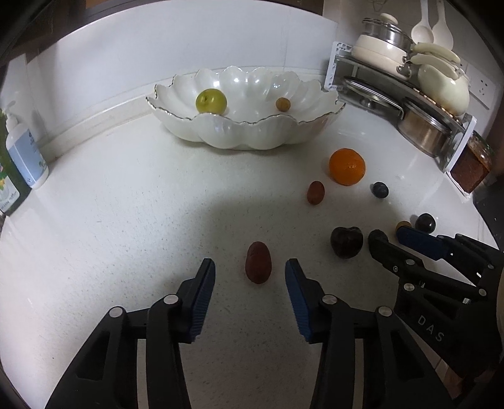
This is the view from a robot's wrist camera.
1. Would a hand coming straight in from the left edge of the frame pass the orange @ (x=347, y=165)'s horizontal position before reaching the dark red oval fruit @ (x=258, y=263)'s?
No.
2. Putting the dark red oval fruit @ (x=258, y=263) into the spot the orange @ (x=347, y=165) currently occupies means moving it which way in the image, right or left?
Right.
